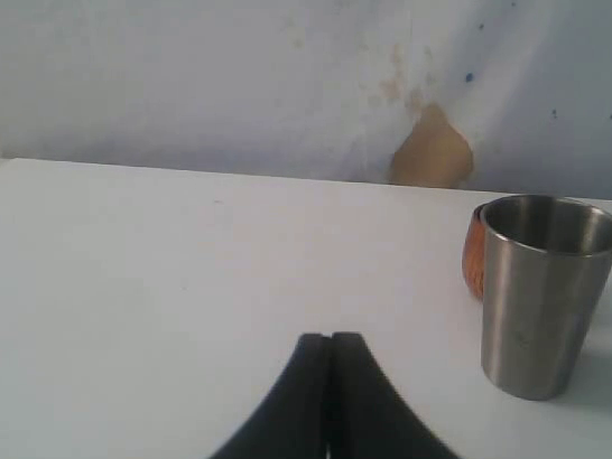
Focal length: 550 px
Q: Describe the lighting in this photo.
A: The lighting is soft and somewhat dim, with no harsh shadows on the white surface.
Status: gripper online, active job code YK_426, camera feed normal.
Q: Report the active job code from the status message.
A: The active job code is YK_426.
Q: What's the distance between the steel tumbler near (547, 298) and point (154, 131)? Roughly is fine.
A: Around 59 cm
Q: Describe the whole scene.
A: A shiny metal cup stands on the right side of a mostly empty white surface, with a reddish-brown object partly hidden behind it. A pale wall with a tan stained or peeling patch is in the background. A dark, pointed gripper part reaches in from the bottom edge.
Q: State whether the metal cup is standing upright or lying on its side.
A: Standing upright
